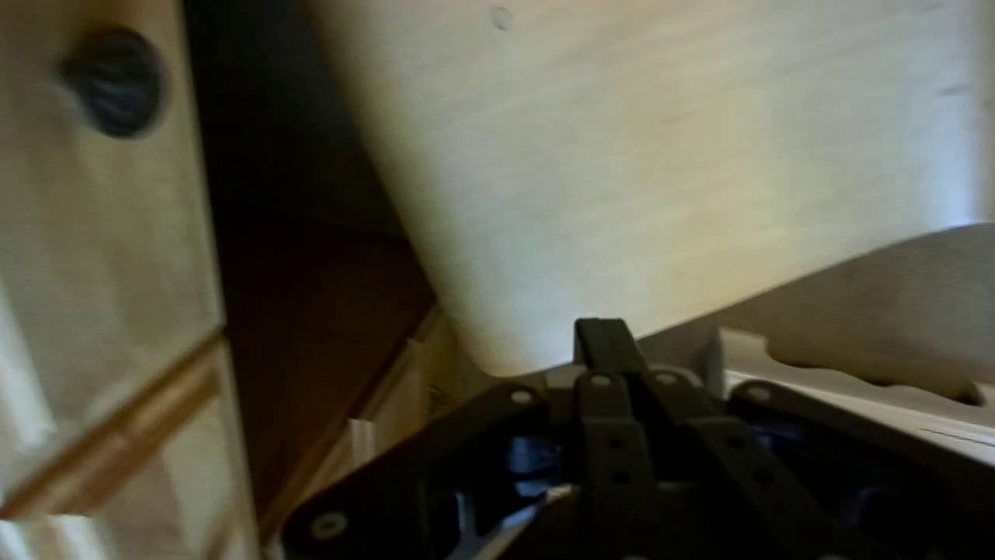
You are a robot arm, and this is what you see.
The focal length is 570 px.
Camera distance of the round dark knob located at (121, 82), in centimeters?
The round dark knob located at (121, 82) sits about 16.1 cm away.
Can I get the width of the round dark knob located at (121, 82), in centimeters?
Roughly 2.7 cm.
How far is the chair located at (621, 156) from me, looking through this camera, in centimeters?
Estimated at 39.8 cm.
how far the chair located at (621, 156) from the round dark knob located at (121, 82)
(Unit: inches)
I'd say 12.0 in.
